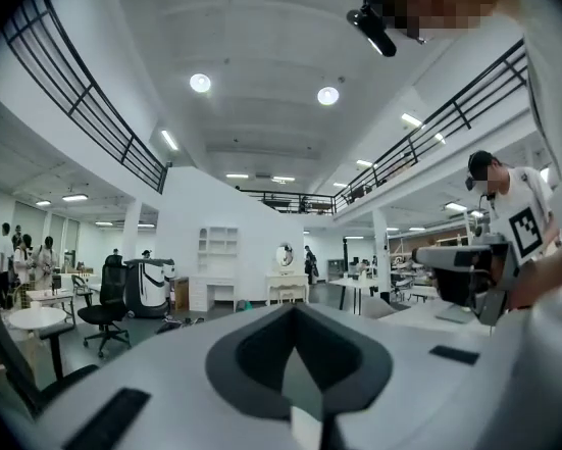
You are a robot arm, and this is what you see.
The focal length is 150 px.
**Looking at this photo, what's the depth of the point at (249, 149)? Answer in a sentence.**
From the lens, the point at (249, 149) is about 6.79 metres away.

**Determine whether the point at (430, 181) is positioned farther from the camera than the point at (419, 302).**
no

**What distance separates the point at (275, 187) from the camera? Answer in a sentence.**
The point at (275, 187) has a depth from the camera of 9.51 metres.

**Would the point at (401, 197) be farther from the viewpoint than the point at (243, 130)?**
no

